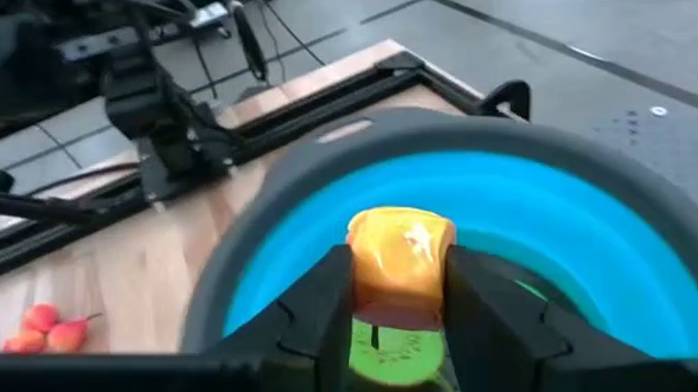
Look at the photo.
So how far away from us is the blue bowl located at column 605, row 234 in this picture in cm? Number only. 19.6
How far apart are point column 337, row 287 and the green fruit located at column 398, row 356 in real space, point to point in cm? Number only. 13.7
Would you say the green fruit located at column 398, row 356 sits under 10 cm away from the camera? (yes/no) no
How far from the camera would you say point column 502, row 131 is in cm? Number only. 22.9
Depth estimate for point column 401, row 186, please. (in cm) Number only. 24.8
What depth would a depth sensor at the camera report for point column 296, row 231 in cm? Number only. 23.3
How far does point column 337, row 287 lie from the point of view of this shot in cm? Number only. 8.1
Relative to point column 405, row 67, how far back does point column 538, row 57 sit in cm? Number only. 185.1
